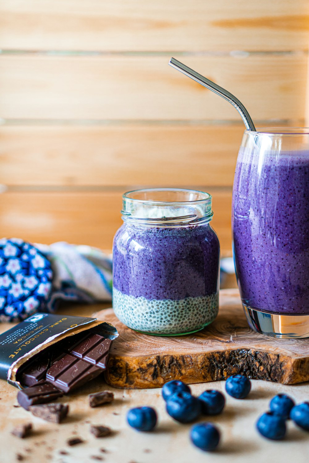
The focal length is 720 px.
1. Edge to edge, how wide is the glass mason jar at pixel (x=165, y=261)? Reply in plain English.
6.2 cm wide.
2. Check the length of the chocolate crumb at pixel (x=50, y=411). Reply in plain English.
It's about 2.0 cm long.
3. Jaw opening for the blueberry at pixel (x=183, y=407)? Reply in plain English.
About 1.8 cm across.
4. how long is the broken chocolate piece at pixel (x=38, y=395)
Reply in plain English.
close to 2.4 cm
